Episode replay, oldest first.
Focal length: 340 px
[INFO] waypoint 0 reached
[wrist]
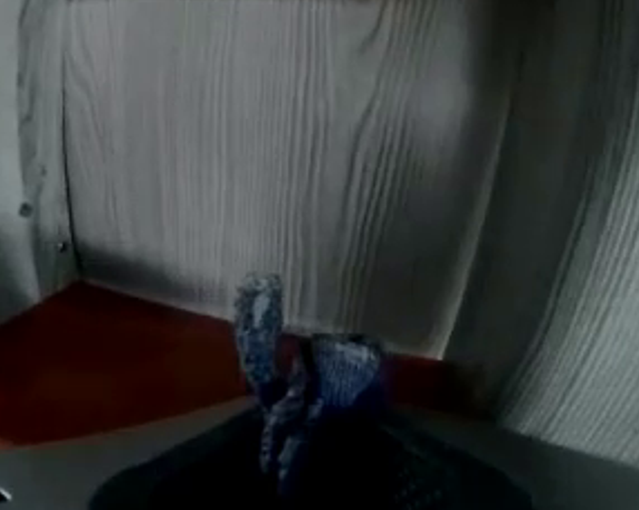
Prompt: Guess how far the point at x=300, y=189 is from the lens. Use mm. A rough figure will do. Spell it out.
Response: One hundred sixty-eight millimetres

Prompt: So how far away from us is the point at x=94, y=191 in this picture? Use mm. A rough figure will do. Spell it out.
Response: One hundred eighty-eight millimetres

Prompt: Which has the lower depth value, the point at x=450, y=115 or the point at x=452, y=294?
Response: The point at x=450, y=115

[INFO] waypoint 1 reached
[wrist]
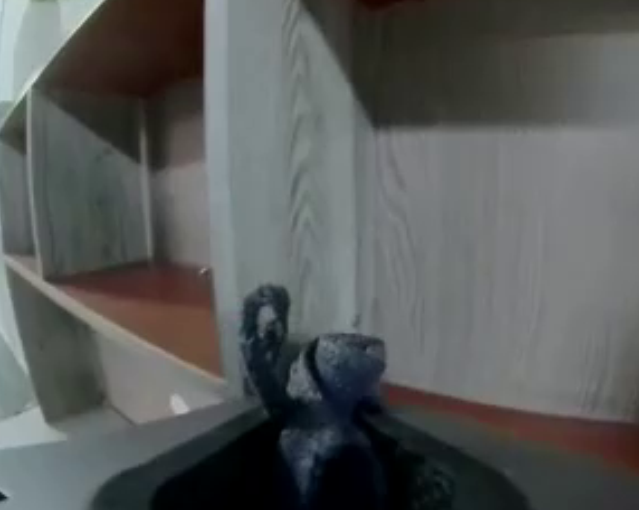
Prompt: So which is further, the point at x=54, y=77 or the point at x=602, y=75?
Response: The point at x=54, y=77

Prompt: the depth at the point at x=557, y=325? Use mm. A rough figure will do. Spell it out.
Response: One hundred eighty-six millimetres

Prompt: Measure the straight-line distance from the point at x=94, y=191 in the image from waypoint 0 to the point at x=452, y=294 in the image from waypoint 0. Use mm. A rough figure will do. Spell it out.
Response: Two hundred twenty-three millimetres

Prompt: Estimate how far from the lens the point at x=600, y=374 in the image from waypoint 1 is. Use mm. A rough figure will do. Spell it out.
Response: One hundred seventy-six millimetres

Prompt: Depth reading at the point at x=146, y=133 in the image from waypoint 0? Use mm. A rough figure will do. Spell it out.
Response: One hundred sixty-eight millimetres

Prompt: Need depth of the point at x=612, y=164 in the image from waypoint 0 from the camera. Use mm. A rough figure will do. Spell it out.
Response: Sixty-one millimetres

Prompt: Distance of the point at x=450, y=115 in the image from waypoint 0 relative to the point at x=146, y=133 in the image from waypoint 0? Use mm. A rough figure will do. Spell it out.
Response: One hundred fifty-nine millimetres

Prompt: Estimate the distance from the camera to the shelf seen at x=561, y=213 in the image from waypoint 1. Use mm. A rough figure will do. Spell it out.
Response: One hundred seventy-one millimetres

